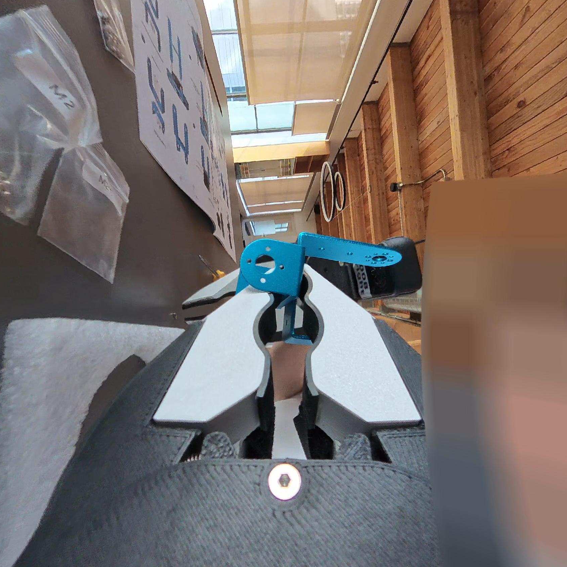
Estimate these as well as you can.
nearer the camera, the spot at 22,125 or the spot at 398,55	the spot at 22,125
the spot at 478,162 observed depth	2687 mm
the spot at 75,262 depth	115 mm
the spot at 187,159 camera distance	286 mm
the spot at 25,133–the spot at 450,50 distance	3854 mm
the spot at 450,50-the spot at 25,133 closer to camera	the spot at 25,133
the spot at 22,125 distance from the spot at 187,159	211 mm
